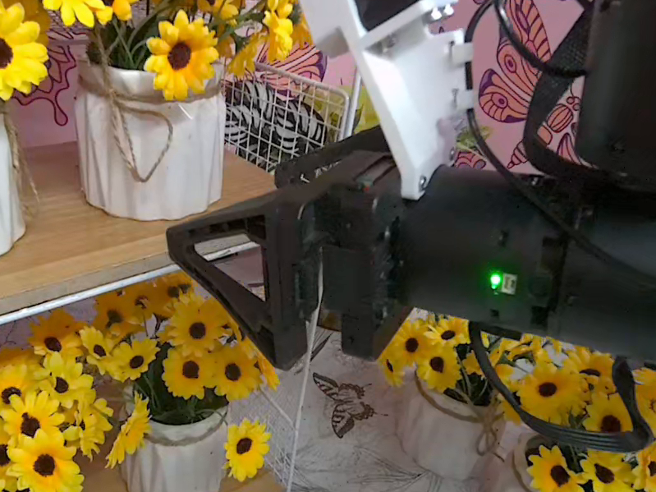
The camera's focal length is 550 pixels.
closest to cam between the spot at pixel (278,6) and the spot at pixel (558,242)?
=> the spot at pixel (558,242)
If I'm looking through this camera, how far away is the spot at pixel (413,333)?
=> 19 inches
How far back from the lens is the spot at pixel (366,39)?
=> 8 inches
Distance of the spot at pixel (475,288) from the lens?
=> 8 inches
How far are the spot at pixel (558,242) and the spot at pixel (615,53) from each other?
=> 2 inches
